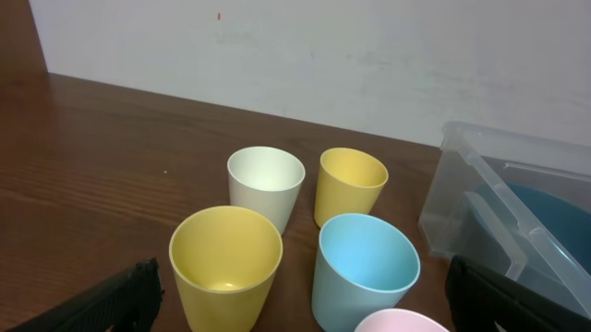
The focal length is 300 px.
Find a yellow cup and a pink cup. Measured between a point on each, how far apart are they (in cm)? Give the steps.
Yellow cup: pixel (352, 173), depth ~ 35.9 cm
Pink cup: pixel (397, 316), depth ~ 20.2 cm
Difference across the image ~ 9.3 cm
Depth difference = 35.9 - 20.2 = 15.7 cm
Distance = sqrt(difference across the image**2 + depth difference**2) = sqrt(9.3**2 + 15.7**2) = 18.2 cm
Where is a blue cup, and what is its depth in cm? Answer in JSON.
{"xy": [367, 263], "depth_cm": 27.1}
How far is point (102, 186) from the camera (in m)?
0.355
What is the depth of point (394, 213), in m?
0.404
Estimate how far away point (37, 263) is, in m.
0.260
